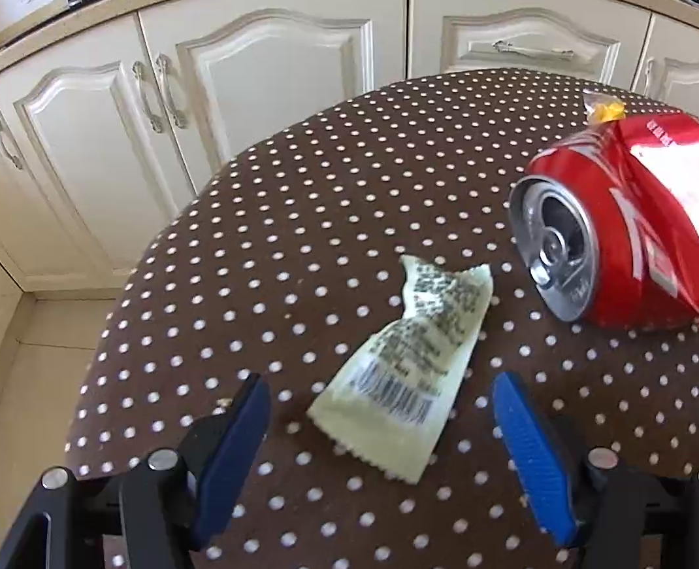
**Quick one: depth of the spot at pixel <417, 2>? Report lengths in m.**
Maybe 0.456 m.

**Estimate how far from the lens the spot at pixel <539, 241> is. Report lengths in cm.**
That's 13.5 cm.

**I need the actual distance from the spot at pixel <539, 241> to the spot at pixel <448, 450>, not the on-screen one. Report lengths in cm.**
I get 8.0 cm.

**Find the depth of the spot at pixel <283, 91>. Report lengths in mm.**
Depth: 579 mm.

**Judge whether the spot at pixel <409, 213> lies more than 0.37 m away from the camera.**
No

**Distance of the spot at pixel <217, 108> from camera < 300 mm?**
No

